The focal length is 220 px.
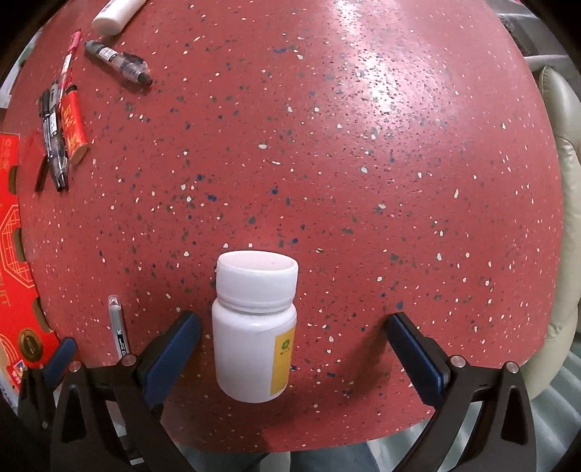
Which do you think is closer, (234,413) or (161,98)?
(161,98)

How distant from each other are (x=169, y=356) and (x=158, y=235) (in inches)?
2.50

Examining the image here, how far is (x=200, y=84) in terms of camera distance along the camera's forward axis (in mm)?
89

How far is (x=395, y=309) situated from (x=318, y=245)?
0.059 meters

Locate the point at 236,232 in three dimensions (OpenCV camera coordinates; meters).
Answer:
(-0.027, -0.008, 0.106)

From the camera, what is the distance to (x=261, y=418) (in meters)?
0.134

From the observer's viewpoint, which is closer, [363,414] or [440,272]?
[440,272]

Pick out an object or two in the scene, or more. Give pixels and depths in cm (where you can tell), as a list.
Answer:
- white pill bottle (256, 326): 8.5 cm
- beige chair (571, 218)

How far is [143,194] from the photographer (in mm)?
101

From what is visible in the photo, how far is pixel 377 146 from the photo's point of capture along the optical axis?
0.098 m

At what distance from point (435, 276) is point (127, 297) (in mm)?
190

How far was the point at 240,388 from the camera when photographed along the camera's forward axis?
0.092 m

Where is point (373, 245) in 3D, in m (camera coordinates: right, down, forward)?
(0.040, -0.002, 0.107)

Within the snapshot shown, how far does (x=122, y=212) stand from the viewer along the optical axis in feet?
0.336

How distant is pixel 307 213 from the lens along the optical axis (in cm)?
10.4

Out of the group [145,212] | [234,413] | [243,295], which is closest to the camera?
[243,295]

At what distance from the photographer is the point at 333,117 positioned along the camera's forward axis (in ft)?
0.310

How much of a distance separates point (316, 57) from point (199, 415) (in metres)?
0.259
